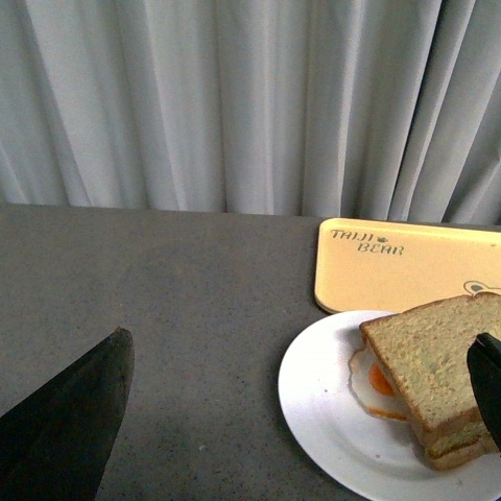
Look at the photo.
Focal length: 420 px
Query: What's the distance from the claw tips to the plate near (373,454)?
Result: Around 28.2 cm, I'd say.
